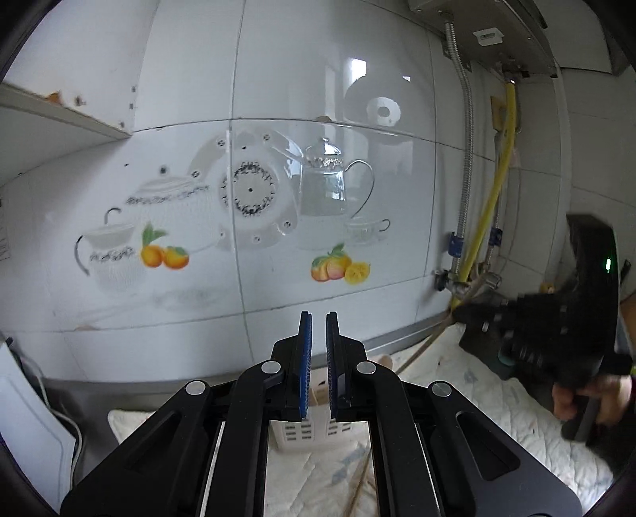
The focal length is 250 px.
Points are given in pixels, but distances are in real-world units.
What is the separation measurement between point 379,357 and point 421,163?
321mm

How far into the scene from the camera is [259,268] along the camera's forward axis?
31.1 centimetres

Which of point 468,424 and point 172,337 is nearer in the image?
point 468,424

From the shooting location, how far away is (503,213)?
1.705 feet

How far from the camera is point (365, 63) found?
270 millimetres

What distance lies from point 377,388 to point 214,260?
0.264m

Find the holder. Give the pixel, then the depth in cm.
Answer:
[301,431], 28.1 cm

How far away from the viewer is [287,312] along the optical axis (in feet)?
1.145

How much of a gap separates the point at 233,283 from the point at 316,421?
217mm

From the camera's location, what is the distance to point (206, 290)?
0.290 meters

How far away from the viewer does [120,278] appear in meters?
0.236

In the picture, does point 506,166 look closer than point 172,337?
No

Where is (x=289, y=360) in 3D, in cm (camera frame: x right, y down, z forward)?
(-1.2, 3.9, 8.7)

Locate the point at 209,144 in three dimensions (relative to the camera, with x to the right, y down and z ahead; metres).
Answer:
(-0.126, -0.128, 0.238)

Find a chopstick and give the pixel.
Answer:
(425, 346)

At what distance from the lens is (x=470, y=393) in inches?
15.26

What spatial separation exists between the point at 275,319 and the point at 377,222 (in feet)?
0.684

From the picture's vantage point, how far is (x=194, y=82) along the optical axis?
20.2 centimetres

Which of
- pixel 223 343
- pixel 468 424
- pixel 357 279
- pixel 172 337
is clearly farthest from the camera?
pixel 357 279
